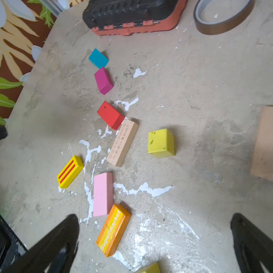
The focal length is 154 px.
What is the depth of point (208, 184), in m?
0.190
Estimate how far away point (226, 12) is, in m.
0.255
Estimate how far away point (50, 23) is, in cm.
69.2
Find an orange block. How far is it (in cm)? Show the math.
Pixel: (113, 230)
Edge pixels: (103, 226), (122, 234)
Size in pixels = √((122 − 103)² + (234 − 226)²) = 21 px
Real size ≈ 3.1 cm
Distance from the camera = focal length × real size / size in pixels = 154 × 3.1 / 21 = 22.7 cm
